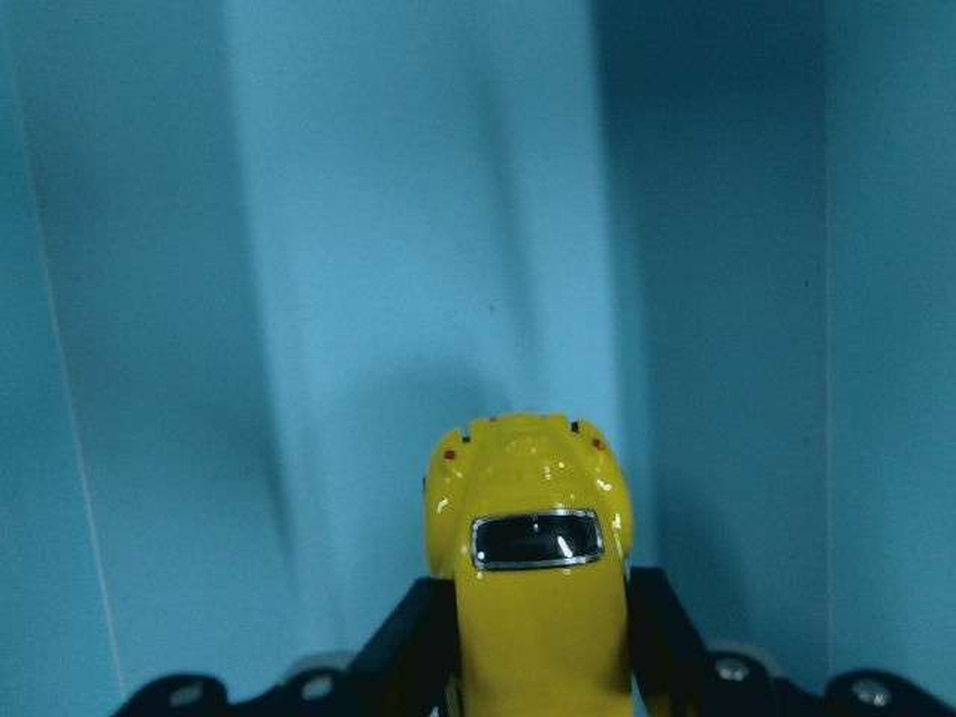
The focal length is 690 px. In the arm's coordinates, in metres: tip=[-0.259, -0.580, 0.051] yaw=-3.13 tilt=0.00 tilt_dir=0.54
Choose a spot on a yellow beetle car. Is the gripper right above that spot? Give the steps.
Yellow beetle car: pixel (529, 522)
Spot straight below the gripper: (533, 613)
Error right in the image ~ -0.002 m
Error up in the image ~ 0.026 m
Image right, in the arm's axes = (cos(yaw), sin(yaw)) = (cos(-3.13), sin(-3.13)) = (-1.000, -0.012)
Image up, in the arm's axes = (-sin(yaw), cos(yaw)) = (0.012, -1.000)
Move = error right * image right + error up * image up = -0.002 * (-1.000, -0.012) + 0.026 * (0.012, -1.000) = (0.002, -0.026) m
Goal = tip + move = (-0.259, -0.580) + (0.002, -0.026) = (-0.257, -0.606) m
Length of the move = sqrt(0.002**2 + (-0.026)**2) = 0.026 m
Lined up (within 0.02 m)? 0.026 >= 0.02, so no
